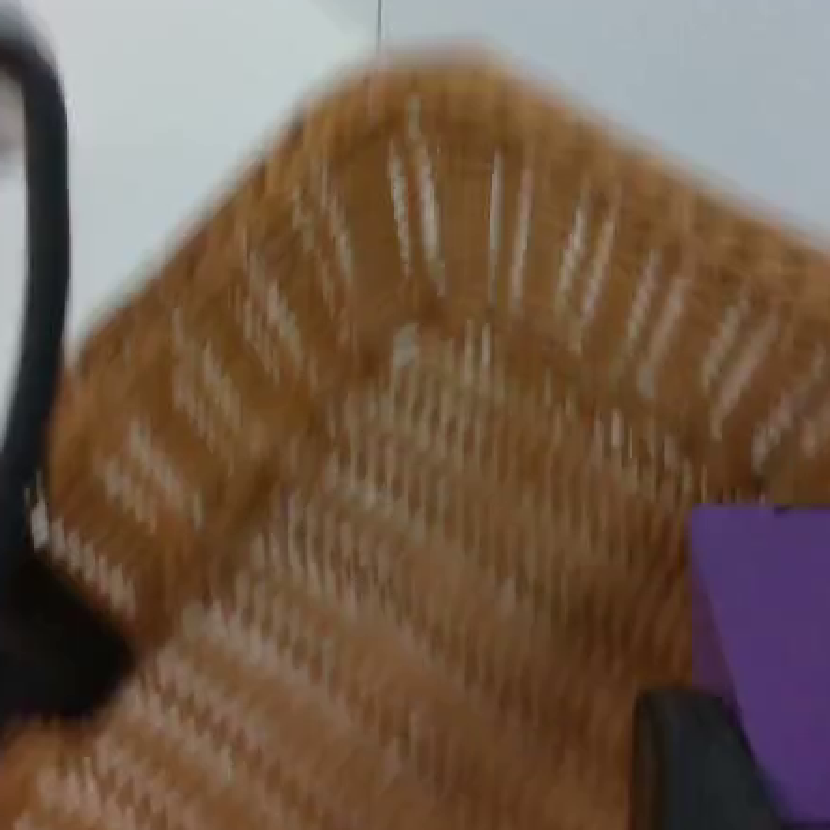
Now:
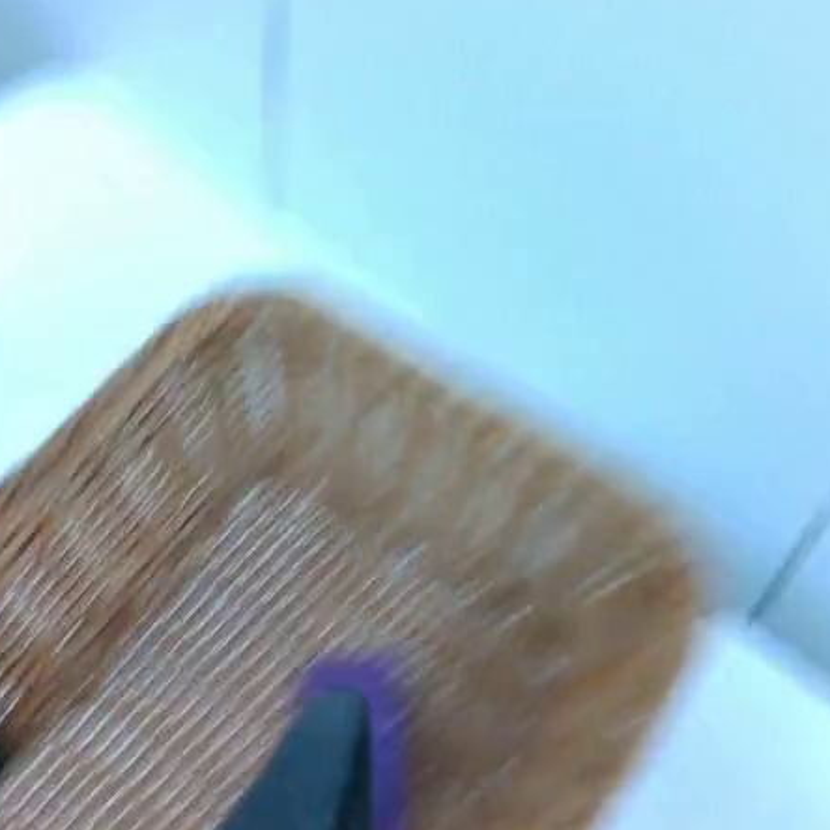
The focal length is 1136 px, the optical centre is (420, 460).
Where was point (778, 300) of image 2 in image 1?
out of view
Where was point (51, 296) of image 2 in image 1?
[141, 103]
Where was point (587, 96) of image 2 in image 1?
out of view
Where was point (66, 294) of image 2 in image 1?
[158, 101]
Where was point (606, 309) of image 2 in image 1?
[807, 123]
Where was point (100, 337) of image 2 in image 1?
[196, 152]
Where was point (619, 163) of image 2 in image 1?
out of view
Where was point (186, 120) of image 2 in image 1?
out of view
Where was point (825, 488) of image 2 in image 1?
out of view
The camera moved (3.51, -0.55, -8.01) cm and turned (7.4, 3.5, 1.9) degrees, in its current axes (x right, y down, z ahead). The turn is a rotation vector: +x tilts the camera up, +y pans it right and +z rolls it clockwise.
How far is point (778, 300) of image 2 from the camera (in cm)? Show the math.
Match in image 1: out of view, so can't triangulate
Depth by eye: about 52.8 cm
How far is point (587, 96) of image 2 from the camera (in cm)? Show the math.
Match in image 1: out of view, so can't triangulate
Depth by eye: about 53.2 cm
